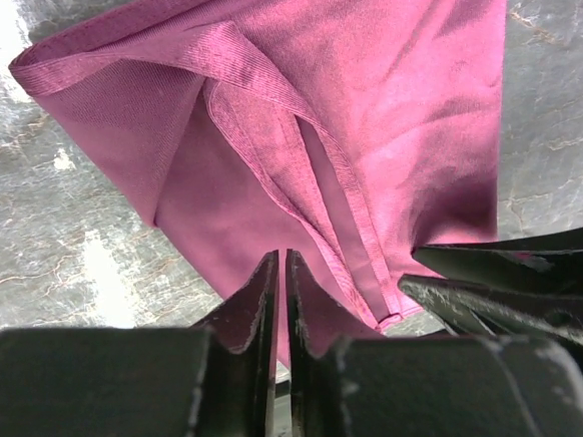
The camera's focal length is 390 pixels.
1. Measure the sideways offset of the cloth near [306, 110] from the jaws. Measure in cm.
Right: 0.9 centimeters
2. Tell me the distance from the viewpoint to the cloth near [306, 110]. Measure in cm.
14.8 centimeters
